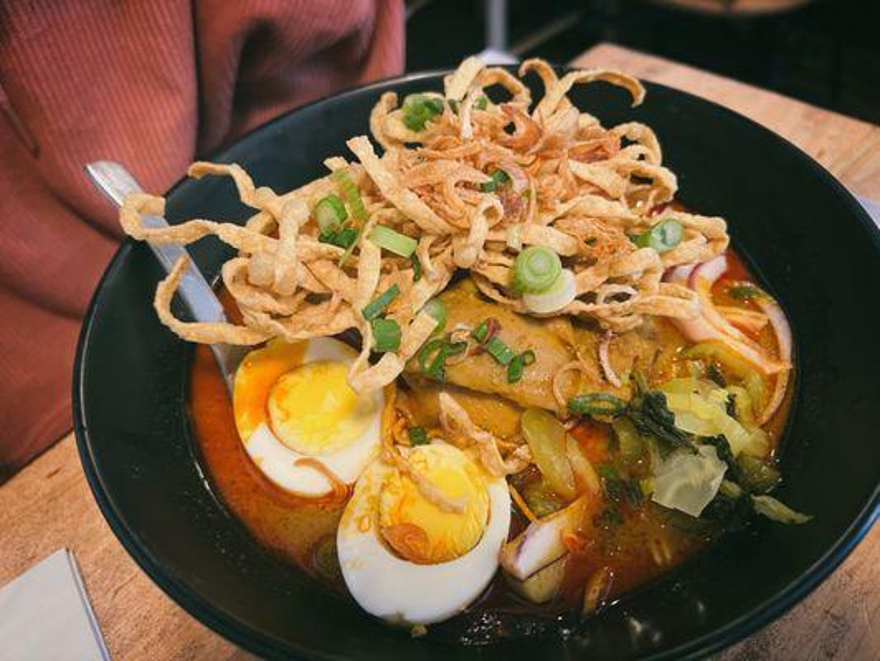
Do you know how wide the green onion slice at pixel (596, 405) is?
around 0.6 cm
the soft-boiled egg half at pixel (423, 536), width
around 4.6 cm
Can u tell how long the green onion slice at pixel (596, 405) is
around 1.6 cm
